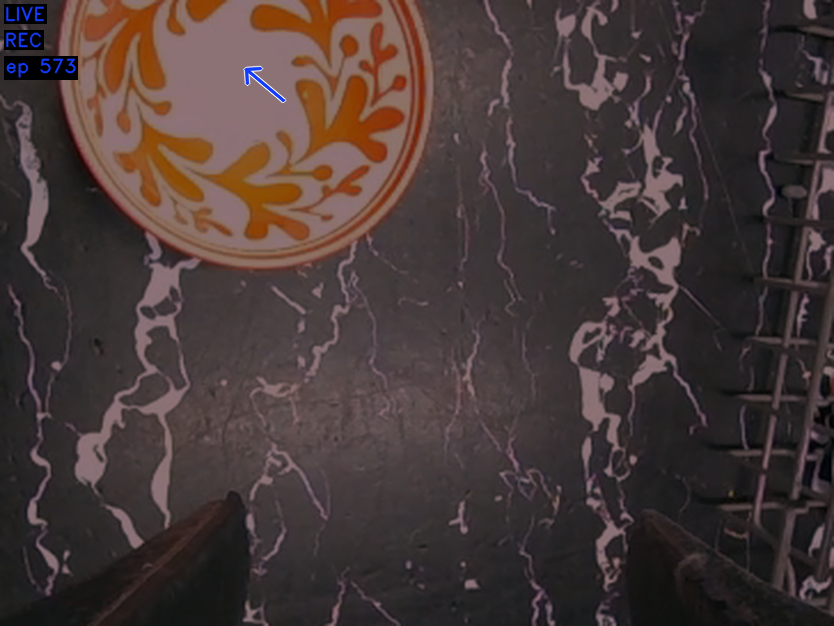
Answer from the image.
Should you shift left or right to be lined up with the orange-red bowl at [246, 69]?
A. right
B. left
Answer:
B
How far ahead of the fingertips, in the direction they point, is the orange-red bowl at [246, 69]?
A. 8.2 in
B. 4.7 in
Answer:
A
